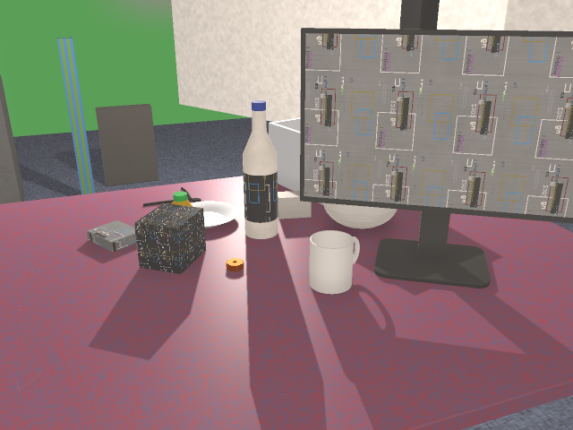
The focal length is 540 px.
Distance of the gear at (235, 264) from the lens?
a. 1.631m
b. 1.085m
b. 1.085m
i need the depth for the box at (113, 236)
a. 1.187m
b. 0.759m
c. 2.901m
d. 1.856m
a. 1.187m
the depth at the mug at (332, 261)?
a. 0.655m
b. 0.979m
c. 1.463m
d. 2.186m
b. 0.979m
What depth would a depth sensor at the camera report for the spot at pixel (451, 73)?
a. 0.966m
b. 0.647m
a. 0.966m
